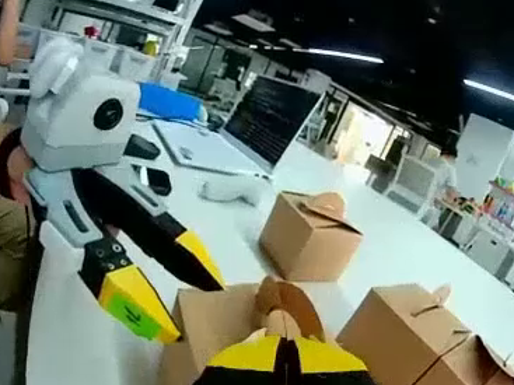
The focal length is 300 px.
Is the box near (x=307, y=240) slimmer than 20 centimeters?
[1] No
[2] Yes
2
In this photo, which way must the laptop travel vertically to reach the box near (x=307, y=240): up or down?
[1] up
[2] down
2
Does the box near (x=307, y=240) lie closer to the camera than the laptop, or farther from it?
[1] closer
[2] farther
1
